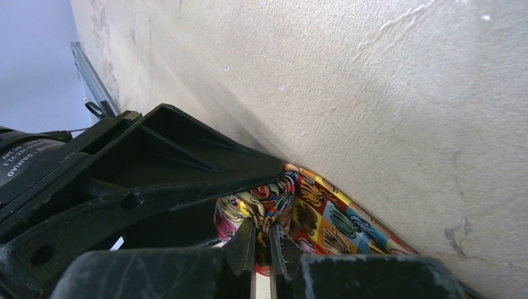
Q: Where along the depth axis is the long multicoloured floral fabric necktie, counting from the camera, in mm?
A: It's about 140 millimetres away.
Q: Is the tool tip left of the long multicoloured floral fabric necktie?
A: Yes
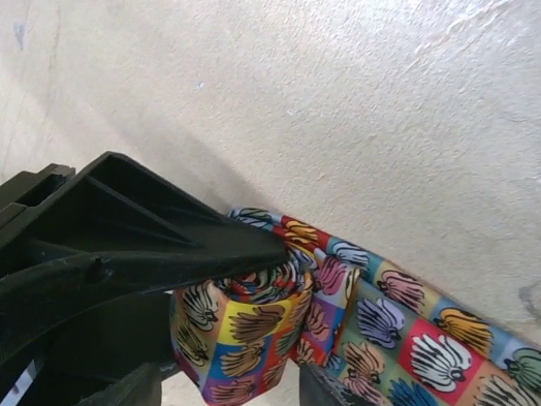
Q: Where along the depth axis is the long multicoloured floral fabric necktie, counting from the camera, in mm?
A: It's about 169 millimetres away.
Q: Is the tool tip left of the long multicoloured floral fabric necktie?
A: Yes
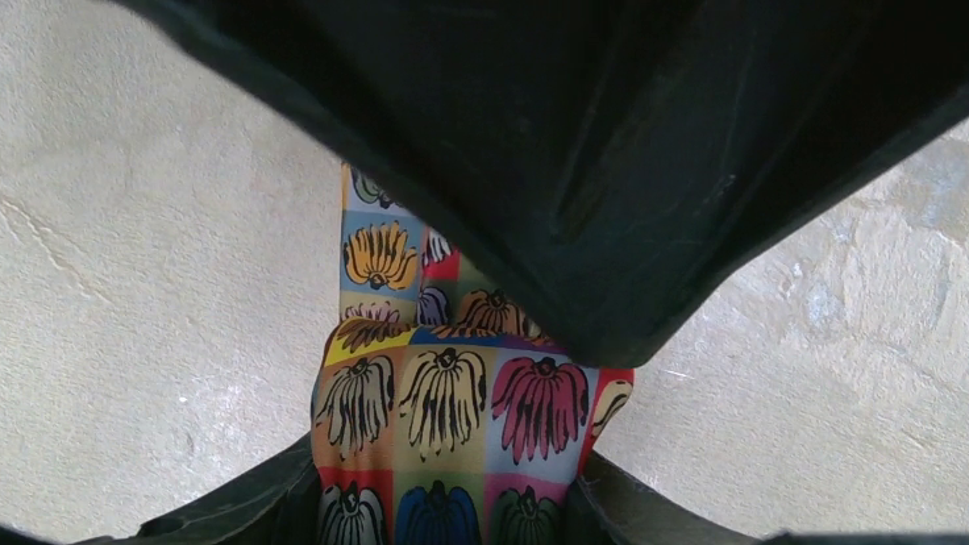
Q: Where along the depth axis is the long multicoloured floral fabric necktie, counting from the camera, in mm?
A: It's about 100 millimetres away.
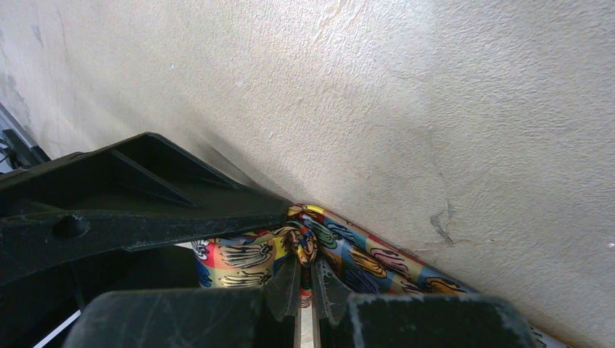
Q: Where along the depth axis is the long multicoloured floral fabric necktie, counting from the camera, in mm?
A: It's about 133 millimetres away.
